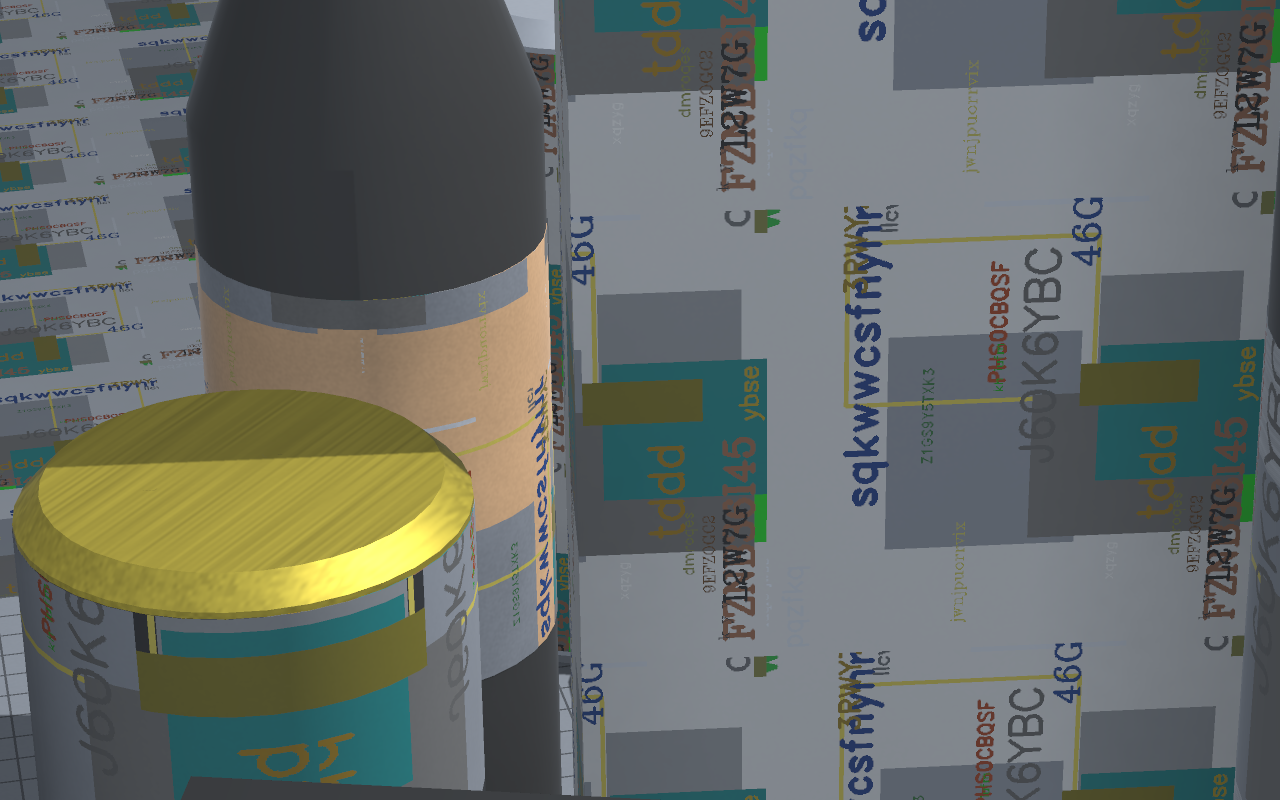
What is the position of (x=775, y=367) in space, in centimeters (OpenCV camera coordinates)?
(2.0, -0.5, 53.6)

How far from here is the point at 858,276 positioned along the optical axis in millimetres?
530

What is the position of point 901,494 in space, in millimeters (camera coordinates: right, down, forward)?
(40, 14, 546)

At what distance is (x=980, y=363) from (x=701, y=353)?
4.2cm

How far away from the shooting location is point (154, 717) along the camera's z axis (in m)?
0.495

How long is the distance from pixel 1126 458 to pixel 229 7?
164 millimetres

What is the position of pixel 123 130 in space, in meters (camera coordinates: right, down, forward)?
(-0.463, -0.242, 3.219)

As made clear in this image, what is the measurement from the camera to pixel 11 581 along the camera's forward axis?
96.77 inches

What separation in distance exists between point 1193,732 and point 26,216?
2556 mm

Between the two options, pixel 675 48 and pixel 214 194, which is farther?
pixel 214 194

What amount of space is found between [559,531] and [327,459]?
176 millimetres

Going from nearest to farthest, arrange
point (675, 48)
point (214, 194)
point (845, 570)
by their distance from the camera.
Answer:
point (675, 48), point (845, 570), point (214, 194)

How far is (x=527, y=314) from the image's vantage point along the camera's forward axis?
606 mm

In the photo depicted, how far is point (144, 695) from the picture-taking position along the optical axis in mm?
494

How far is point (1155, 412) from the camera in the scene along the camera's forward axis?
21.37 inches

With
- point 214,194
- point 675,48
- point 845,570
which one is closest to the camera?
point 675,48

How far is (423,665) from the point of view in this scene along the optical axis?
505mm

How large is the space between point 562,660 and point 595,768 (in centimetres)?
14.4

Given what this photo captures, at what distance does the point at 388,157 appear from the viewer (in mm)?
577

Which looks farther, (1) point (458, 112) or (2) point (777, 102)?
(1) point (458, 112)

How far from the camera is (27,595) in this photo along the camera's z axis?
506 mm

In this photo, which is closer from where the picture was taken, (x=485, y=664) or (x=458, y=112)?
(x=458, y=112)

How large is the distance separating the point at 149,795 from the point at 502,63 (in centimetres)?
14.8
